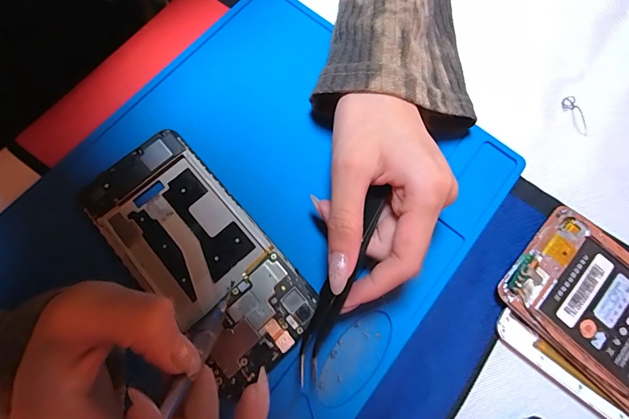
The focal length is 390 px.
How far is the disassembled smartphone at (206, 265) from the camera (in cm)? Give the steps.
Edge pixels: (125, 155), (281, 358)
Actual size across the line of sight ≈ 15.0 cm
Size in the image = √((281 − 125)² + (358 − 155)²) = 256 px
Depth = focal length × actual size ÷ size in the image = 390 × 15.0 ÷ 256 = 22.9 cm
